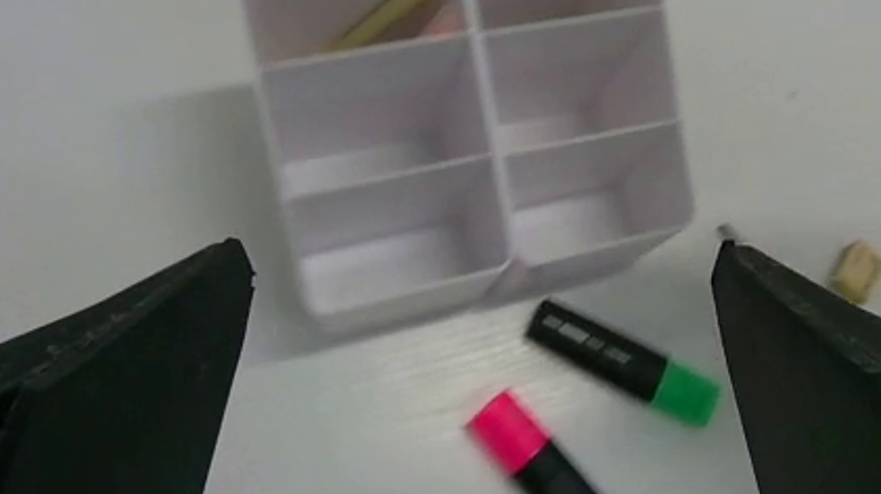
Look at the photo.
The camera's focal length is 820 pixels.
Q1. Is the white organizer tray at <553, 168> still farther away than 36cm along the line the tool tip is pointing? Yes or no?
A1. no

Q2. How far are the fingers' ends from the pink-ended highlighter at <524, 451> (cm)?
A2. 27.6cm

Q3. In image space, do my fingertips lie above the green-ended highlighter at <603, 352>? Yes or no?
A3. yes

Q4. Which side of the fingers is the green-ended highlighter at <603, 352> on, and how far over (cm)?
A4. right 5.3cm

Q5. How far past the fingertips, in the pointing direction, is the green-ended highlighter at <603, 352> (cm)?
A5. 11.5cm

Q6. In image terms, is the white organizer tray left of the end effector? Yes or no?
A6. no

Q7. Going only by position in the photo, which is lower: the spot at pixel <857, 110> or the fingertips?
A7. the fingertips

